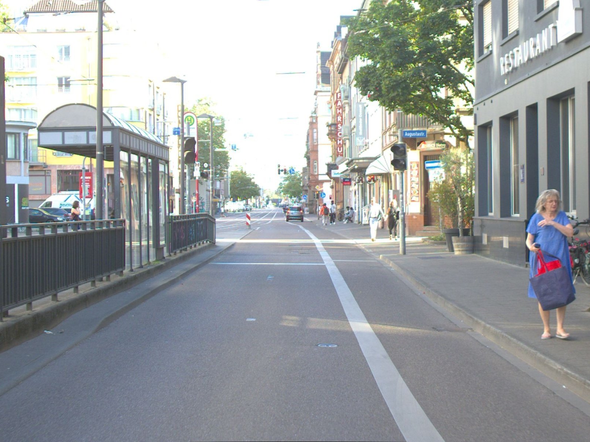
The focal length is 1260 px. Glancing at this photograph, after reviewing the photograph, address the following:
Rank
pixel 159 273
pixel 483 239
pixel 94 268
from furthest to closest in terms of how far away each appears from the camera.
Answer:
pixel 483 239, pixel 159 273, pixel 94 268

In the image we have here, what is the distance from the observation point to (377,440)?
27.6 feet

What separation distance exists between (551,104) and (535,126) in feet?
5.06

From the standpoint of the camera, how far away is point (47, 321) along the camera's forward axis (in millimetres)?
13474

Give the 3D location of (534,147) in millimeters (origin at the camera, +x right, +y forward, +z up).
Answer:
(5026, 26515, 1533)

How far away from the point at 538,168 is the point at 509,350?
42.7ft

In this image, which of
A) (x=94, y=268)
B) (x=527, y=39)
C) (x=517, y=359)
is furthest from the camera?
(x=527, y=39)

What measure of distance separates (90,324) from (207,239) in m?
19.9

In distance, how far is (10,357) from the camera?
463 inches

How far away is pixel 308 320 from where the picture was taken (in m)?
16.7

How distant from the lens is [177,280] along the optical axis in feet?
76.1

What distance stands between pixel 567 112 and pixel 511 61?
566 centimetres

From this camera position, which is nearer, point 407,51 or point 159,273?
point 159,273

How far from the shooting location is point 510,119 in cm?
2954

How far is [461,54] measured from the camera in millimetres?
43548

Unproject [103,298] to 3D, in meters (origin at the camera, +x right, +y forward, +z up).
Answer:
(-2.56, 16.86, -1.03)

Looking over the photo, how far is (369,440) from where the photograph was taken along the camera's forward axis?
8540 millimetres

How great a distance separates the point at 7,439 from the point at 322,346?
5860 millimetres

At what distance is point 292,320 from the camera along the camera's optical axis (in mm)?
16617

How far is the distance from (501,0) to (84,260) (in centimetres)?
1830

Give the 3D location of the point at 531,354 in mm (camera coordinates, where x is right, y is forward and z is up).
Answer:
(2494, 13311, -1396)

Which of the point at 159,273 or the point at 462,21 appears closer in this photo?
the point at 159,273

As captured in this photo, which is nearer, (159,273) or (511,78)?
(159,273)
